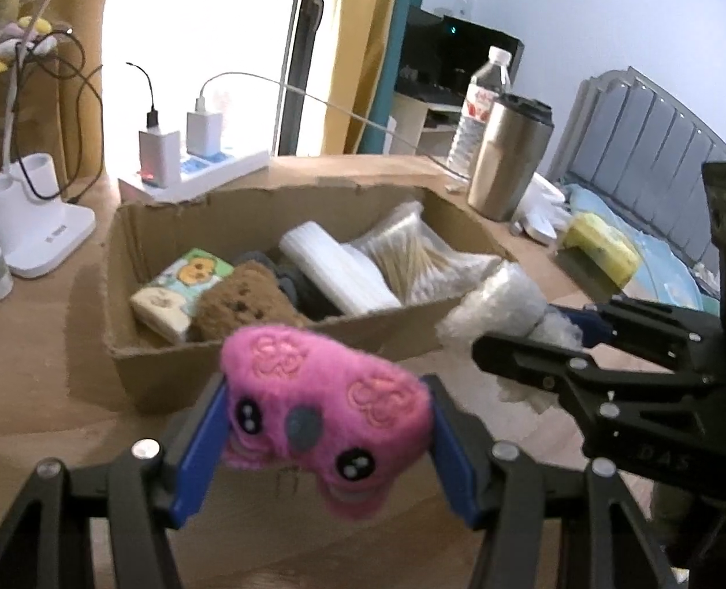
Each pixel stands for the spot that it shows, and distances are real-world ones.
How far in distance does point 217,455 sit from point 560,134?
2.302m

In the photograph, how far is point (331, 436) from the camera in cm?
9.5

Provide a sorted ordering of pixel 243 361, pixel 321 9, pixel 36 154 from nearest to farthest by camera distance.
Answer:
pixel 243 361 < pixel 36 154 < pixel 321 9

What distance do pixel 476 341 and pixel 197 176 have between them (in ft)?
1.041

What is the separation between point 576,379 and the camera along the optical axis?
10.9cm

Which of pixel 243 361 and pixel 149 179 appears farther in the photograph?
pixel 149 179

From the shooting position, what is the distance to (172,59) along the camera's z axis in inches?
34.94

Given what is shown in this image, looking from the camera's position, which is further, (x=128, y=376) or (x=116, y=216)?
(x=116, y=216)

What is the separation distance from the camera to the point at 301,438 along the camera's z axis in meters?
0.096

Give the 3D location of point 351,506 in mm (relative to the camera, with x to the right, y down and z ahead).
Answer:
(-2, 69, 100)

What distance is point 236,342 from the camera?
10.9 centimetres

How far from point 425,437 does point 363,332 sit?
0.085 meters

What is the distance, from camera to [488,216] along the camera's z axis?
45.0cm

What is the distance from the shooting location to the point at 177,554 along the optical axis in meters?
0.115

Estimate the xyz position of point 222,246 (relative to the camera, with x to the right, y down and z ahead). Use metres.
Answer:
(-0.102, -0.036, 0.244)

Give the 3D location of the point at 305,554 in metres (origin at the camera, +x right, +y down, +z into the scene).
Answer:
(-0.024, 0.126, 0.136)

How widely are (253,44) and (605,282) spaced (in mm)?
1316

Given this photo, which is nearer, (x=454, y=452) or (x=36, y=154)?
(x=454, y=452)

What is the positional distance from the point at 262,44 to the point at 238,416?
1400 mm

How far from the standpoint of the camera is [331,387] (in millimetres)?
99

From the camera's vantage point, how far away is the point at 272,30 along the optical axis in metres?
1.024

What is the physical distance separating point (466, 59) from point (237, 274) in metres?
1.896

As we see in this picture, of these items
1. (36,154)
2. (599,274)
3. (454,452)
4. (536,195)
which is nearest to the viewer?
(454,452)
